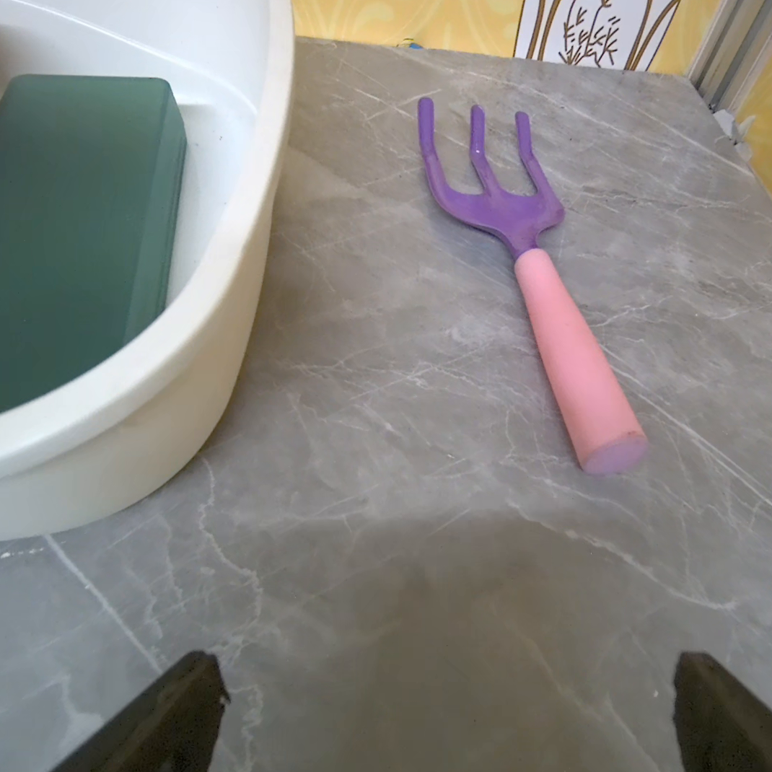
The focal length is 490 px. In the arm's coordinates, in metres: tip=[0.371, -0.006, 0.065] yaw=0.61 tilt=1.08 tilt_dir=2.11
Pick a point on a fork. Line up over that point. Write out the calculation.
Fork: pixel (525, 265)
Going straight down, the gripper lands at: (409, 709)
Error right in the image ≈ 0.046 m
Error up in the image ≈ 0.169 m
Image right, in the arm's axes = (cos(yaw), sin(yaw)) = (cos(0.61), sin(0.61)) = (0.820, 0.573)
Image up, in the arm's axes = (-sin(yaw), cos(yaw)) = (-0.573, 0.820)
Move = error right · image right + error up · image up = 0.046 · (0.820, 0.573) + 0.169 · (-0.573, 0.820) = (-0.059, 0.165) m
Target = tip + move = (0.371, -0.006) + (-0.059, 0.165) = (0.312, 0.159) m
Distance to move = √((-0.059)² + 0.165²) = 0.175 m
Lined up already (within 0.02 m)? 0.175 ≥ 0.02, so no
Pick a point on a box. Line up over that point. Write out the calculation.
Box: pixel (243, 265)
Going straight down, the gripper lands at: (409, 709)
Error right in the image ≈ -0.053 m
Error up in the image ≈ 0.083 m
Image right, in the arm's axes = (cos(yaw), sin(yaw)) = (cos(0.61), sin(0.61)) = (0.820, 0.573)
Image up, in the arm's axes = (-sin(yaw), cos(yaw)) = (-0.573, 0.820)
Move = error right · image right + error up · image up = -0.053 · (0.820, 0.573) + 0.083 · (-0.573, 0.820) = (-0.091, 0.038) m
Target = tip + move = (0.371, -0.006) + (-0.091, 0.038) = (0.280, 0.032) m
Distance to move = √((-0.091)² + 0.038²) = 0.099 m
Lined up already (within 0.02 m)? 0.099 ≥ 0.02, so no
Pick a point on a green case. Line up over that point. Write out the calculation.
Green case: pixel (32, 265)
Going straight down, the gripper lands at: (409, 709)
Error right in the image ≈ -0.142 m
Error up in the image ≈ 0.120 m
Image right, in the arm's axes = (cos(yaw), sin(yaw)) = (cos(0.61), sin(0.61)) = (0.820, 0.573)
Image up, in the arm's axes = (-sin(yaw), cos(yaw)) = (-0.573, 0.820)
Move = error right · image right + error up · image up = -0.142 · (0.820, 0.573) + 0.120 · (-0.573, 0.820) = (-0.185, 0.017) m
Target = tip + move = (0.371, -0.006) + (-0.185, 0.017) = (0.186, 0.011) m
Distance to move = √((-0.185)² + 0.017²) = 0.186 m
Lined up already (within 0.02 m)? 0.186 ≥ 0.02, so no
